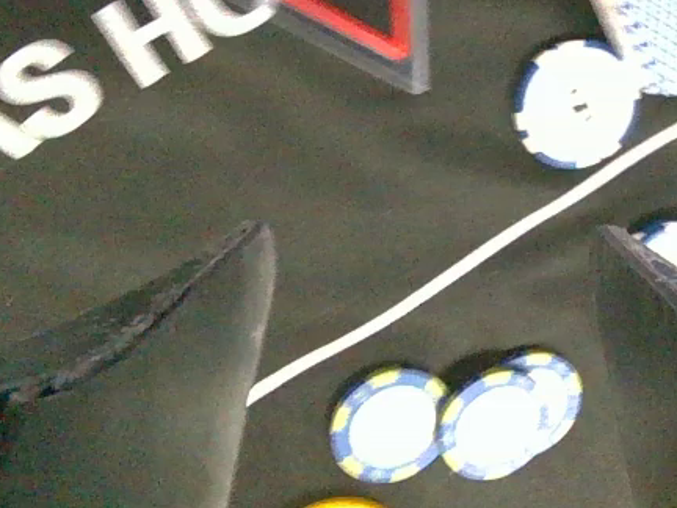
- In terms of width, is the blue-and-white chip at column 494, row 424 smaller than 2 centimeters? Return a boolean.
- false
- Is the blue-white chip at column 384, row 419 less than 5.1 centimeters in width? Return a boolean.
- true
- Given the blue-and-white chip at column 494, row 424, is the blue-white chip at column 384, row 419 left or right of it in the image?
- left
